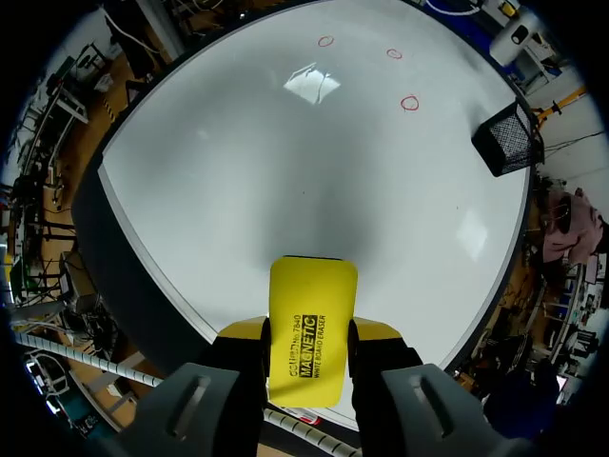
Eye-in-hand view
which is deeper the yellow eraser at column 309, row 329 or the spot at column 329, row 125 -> The spot at column 329, row 125.
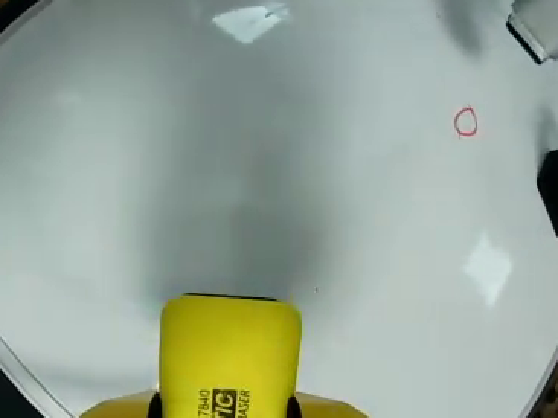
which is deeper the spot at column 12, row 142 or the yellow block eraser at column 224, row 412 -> The spot at column 12, row 142.
